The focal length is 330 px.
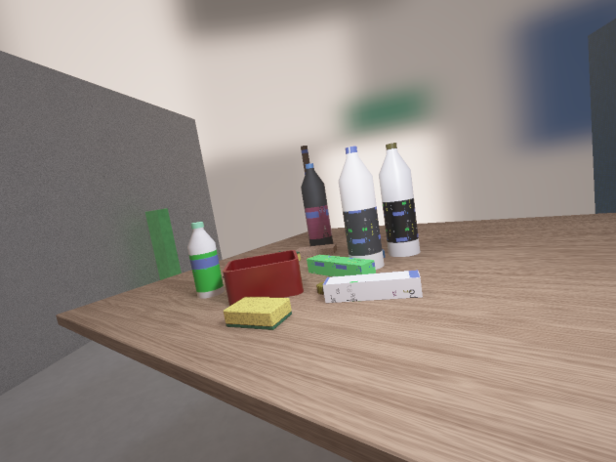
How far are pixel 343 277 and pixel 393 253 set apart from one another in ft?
1.017

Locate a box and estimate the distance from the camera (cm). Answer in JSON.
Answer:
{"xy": [317, 250], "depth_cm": 108.8}

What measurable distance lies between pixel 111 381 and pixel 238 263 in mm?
2028

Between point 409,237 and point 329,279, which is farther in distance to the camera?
point 409,237

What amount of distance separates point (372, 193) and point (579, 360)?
528 millimetres

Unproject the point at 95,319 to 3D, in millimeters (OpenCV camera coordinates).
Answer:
(-504, 211, 773)

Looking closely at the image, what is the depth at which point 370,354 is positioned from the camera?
43.4cm

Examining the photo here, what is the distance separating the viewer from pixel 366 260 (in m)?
0.769

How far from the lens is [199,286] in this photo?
80.6 cm

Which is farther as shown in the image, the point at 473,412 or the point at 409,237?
the point at 409,237

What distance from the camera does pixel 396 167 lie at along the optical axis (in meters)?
0.875

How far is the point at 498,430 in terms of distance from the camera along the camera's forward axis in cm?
28.2

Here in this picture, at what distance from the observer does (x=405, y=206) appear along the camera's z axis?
884 millimetres

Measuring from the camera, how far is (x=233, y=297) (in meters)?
0.707

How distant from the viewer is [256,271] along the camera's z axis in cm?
70.4

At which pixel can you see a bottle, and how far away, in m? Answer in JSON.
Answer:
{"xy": [204, 263], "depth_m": 0.797}

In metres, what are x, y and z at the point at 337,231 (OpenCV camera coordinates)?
(0.142, 0.000, 1.577)

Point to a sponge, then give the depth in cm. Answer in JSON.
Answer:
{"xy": [258, 313], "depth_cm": 56.3}

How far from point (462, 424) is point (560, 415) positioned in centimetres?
8.4
